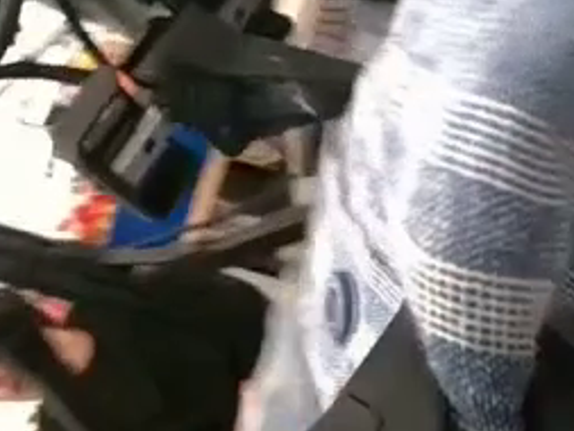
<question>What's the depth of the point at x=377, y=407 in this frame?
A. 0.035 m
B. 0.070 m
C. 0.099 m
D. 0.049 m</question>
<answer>B.</answer>
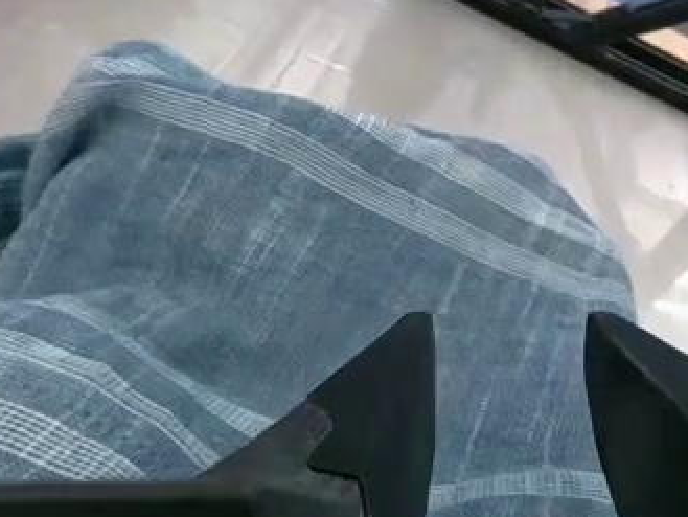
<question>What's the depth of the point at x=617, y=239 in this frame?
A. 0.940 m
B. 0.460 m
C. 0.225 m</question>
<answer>B.</answer>
